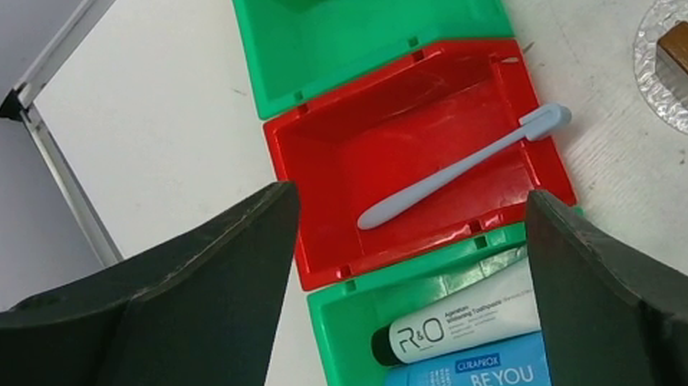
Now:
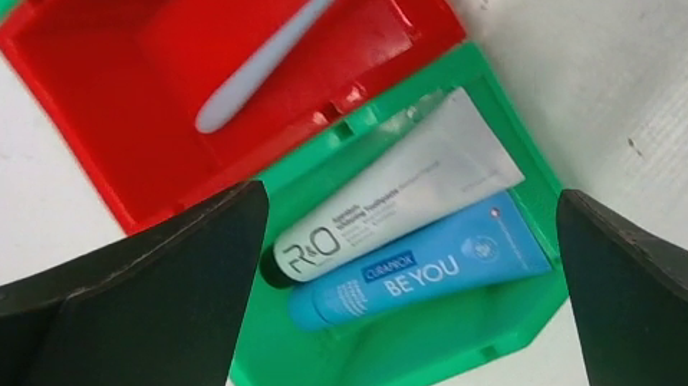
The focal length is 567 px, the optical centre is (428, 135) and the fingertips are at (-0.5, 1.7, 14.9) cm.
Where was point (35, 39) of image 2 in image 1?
[288, 134]
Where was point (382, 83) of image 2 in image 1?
[515, 217]
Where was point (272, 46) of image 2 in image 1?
[432, 179]
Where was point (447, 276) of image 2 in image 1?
[523, 382]
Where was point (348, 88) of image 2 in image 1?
[490, 214]
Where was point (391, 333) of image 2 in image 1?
out of view
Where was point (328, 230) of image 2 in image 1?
[439, 321]
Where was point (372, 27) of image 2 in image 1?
[506, 183]
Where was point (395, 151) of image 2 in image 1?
[507, 272]
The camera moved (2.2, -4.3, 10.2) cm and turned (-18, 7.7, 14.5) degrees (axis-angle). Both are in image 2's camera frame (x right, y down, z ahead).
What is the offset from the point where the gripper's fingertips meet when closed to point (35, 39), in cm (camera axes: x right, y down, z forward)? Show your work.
In image 1: (288, 134)
Lens distortion: small
Without the rotation = (288, 134) rotated by (18, -7.7, -14.5) degrees = (177, -3)
Parallax in x = 177 − 35 = 142 px
Pixels from centre = 177 − 428 = -251 px
Depth = (focal length × move right − pixels from centre × move ahead) / parallax = (567 × 2.2 − (-251) × 10.2) / 142 = (1247.4 − (-2560.2)) / 142 = 3807.6 / 142 = 26.8 cm
Right of the camera ≈ -18.9 cm
Down from the camera ≈ -4.6 cm
From the fingertips = (right, down, depth) − fingertips = (-18.9, -4.6, 26.8) − (-0.5, 1.7, 14.9) = (-18.4, -6.3, 11.9) cm
Between the fingers? no
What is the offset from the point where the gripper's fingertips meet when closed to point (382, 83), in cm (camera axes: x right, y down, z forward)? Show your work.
In image 1: (515, 217)
Lens distortion: small
Without the rotation = (515, 217) rotated by (18, -7.7, -14.5) degrees = (434, 24)
Parallax in y = 24 − 83 = -59 px
Pixels from centre = 24 − 135 = -111 px
Depth = (focal length × move down − pixels from centre × move ahead) / parallax = (567 × (-4.3) − (-111) × 10.2) / (-59) = (-2438.1 − (-1132.2)) / (-59) = -1305.9 / (-59) = 22.1 cm
Right of the camera = (x − centre x) × depth / focal length = (382 − 428) × 22.1 / 567 = -1.8 cm
Down from the camera = (y − centre y) × depth / focal length = (83 − 135) × 22.1 / 567 = -2.0 cm
From the fingertips = (right, down, depth) − fingertips = (-1.8, -2.0, 22.1) − (-0.5, 1.7, 14.9) = (-1.3, -3.7, 7.2) cm
Between the fingers? no
